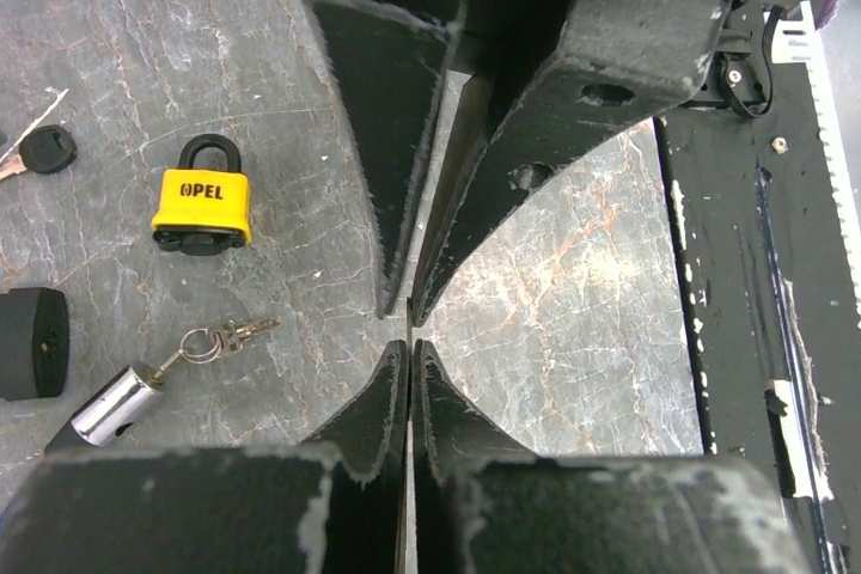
Q: Relative to the photo, should the black padlock at [2, 331] be pushed down or up so it arrives at the black-headed key?
[a] down
[b] up
A: b
Q: The black padlock at [2, 331] is where the yellow padlock at [200, 220] has to end up. Which way does it move, left or right?
[a] left
[b] right
A: a
Q: Select right or left: which way should the black-headed key move to be centred horizontally in this photo?
[a] right
[b] left
A: a
Q: On screen, must the yellow padlock at [200, 220] move down or up to reach the black padlock at [2, 331]?
[a] down
[b] up
A: a
Q: Is the yellow padlock at [200, 220] too wide for the jaws at an opening of 2cm?
[a] Yes
[b] No
A: a
